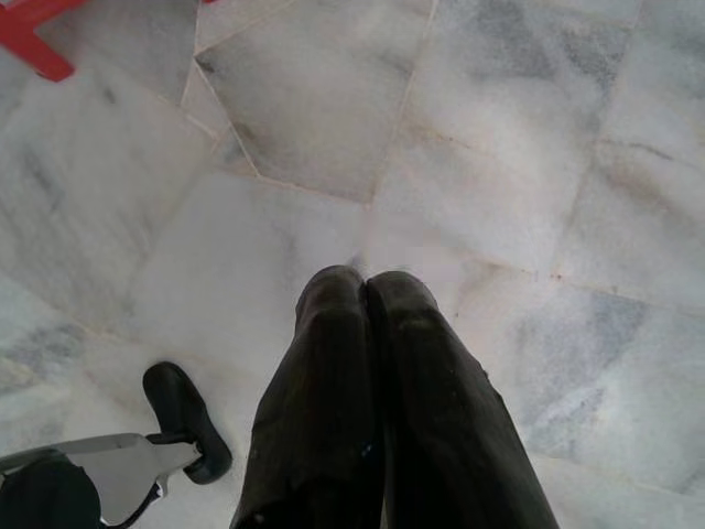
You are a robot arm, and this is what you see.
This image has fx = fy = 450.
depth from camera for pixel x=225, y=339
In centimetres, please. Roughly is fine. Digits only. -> 69
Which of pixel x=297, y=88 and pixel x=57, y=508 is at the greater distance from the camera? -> pixel x=297, y=88
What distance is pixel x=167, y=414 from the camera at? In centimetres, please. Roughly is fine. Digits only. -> 67
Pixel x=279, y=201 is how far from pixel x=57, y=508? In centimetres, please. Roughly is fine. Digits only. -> 46
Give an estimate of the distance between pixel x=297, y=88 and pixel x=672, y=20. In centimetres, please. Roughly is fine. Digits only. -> 55
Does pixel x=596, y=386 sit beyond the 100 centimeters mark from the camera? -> no
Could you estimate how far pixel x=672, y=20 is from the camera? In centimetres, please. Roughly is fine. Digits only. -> 62
